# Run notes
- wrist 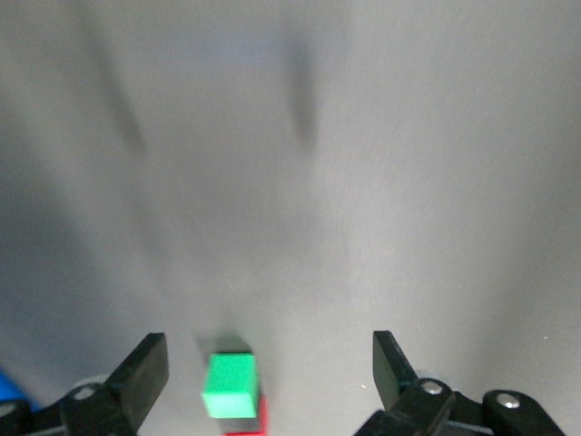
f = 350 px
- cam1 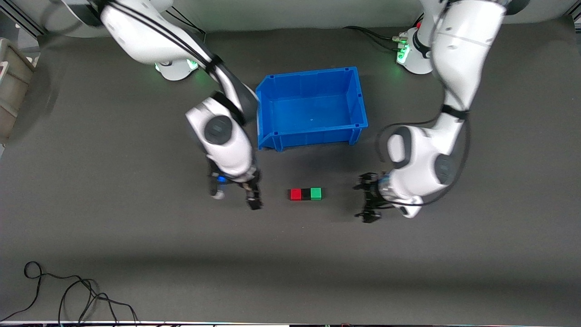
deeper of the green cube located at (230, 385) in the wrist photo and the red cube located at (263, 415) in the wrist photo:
red cube
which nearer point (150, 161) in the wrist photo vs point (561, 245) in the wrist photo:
point (150, 161) in the wrist photo
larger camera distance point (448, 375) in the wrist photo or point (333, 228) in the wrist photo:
point (448, 375) in the wrist photo
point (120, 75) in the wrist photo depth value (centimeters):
17.6
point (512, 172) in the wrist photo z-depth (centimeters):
20.9
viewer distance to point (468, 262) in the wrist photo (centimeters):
24.6
